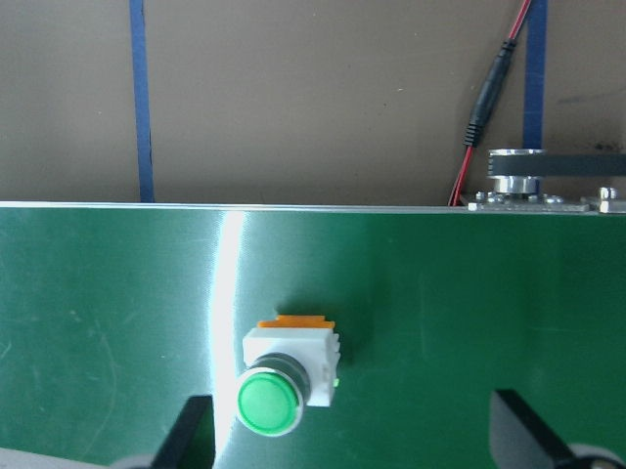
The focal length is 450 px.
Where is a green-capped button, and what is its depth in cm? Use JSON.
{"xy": [268, 403], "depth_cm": 18.7}
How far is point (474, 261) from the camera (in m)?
0.204
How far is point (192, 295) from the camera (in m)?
0.236
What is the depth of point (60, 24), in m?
0.307
